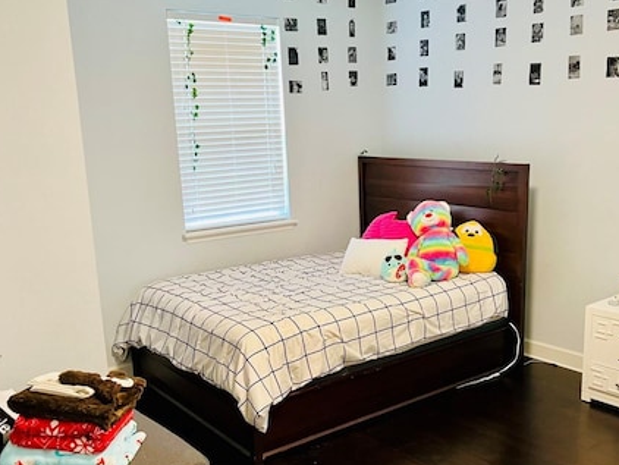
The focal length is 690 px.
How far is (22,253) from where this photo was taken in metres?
2.78

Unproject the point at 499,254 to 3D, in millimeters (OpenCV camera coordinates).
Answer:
(1121, 129, 3971)

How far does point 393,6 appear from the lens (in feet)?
15.7

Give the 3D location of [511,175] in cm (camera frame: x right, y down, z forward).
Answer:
(114, -33, 383)

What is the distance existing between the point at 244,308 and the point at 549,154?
78.0 inches

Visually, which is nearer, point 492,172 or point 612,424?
point 612,424

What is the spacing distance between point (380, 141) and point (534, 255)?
59.4 inches

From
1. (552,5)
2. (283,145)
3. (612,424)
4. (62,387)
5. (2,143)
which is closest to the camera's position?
(62,387)

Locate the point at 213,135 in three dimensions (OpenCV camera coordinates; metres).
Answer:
(-0.58, -0.59, 4.30)

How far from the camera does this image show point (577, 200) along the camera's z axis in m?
3.80

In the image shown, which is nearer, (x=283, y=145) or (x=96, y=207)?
(x=96, y=207)

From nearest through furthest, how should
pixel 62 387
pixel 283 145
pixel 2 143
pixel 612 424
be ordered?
pixel 62 387, pixel 2 143, pixel 612 424, pixel 283 145

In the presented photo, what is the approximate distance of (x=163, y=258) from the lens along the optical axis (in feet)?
13.7

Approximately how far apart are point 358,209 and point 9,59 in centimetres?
277

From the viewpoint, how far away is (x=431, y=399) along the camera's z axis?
11.8 ft

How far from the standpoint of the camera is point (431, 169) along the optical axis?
434cm

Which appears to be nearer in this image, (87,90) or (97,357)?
(97,357)

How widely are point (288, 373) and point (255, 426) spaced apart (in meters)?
0.27

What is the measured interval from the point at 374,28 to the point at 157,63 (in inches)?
63.7

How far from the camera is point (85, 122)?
151 inches

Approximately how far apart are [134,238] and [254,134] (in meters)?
1.02

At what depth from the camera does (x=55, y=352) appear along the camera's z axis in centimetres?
289

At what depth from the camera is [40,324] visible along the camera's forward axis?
2848 millimetres
